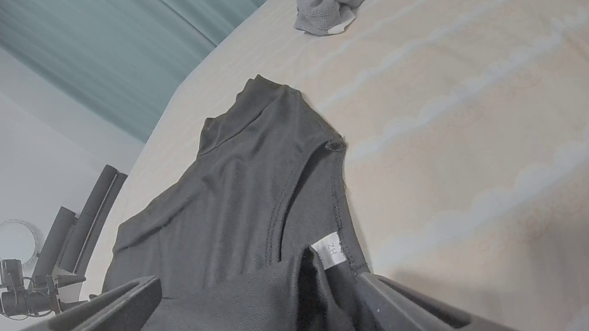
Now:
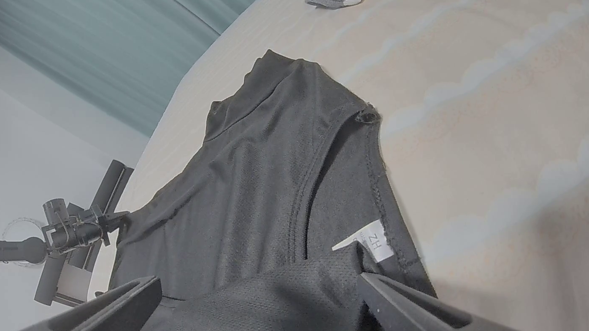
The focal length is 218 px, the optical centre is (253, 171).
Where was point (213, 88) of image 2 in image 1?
[207, 101]
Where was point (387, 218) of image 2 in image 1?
[342, 231]
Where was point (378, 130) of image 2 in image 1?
[343, 157]
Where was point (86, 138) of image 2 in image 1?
[80, 142]
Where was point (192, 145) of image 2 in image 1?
[186, 157]
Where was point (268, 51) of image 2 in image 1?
[258, 76]
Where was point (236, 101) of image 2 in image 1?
[228, 120]
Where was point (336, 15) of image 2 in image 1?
[321, 43]
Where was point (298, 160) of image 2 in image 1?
[277, 179]
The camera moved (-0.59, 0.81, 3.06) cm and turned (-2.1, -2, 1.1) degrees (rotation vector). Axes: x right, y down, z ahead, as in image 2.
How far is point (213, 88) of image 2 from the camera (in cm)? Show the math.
In image 1: (207, 101)
Lens distortion: small
Without the rotation = (207, 101) rotated by (2.1, 2, -1.1) degrees = (213, 93)
Shift in y = 93 - 88 = 5 px, too small to triangulate
Depth ≈ 51.3 cm
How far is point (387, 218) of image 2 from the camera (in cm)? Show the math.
In image 1: (342, 231)
Lens distortion: too large to triangulate
Depth ≈ 9.9 cm
